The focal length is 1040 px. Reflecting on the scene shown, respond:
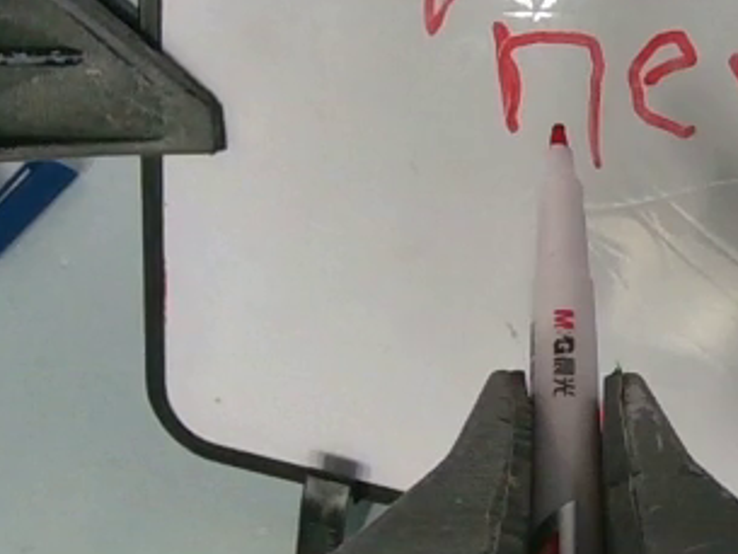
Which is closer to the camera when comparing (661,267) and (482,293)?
(661,267)

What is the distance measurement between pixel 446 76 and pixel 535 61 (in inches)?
0.88

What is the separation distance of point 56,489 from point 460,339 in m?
0.141

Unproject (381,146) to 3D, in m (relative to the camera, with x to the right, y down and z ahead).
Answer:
(0.004, -0.032, 0.259)

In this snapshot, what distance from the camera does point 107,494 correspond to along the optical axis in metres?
0.331

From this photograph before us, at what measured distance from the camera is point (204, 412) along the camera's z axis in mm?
311

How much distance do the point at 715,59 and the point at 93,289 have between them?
22.2 cm

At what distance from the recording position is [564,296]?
145mm

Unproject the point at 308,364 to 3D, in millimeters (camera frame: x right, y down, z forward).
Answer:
(-15, 24, 291)

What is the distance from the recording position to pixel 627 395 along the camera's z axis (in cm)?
12.9

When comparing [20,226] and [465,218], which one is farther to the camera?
[20,226]

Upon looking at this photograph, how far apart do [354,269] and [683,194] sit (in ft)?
0.291

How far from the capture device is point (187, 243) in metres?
0.293

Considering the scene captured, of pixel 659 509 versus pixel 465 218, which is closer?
pixel 659 509

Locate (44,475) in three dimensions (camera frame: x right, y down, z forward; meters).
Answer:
(-0.095, 0.060, 0.338)

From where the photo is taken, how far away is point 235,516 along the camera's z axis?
32.0cm

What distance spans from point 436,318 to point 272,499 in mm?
87

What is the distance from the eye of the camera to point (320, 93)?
0.260 metres

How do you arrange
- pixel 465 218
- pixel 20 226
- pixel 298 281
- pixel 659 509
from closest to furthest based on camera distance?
pixel 659 509 < pixel 465 218 < pixel 298 281 < pixel 20 226

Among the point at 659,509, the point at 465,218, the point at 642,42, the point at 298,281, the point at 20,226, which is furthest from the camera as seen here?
the point at 20,226

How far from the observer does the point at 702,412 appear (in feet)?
0.810

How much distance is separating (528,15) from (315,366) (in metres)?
0.113

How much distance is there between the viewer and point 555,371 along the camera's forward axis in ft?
0.432
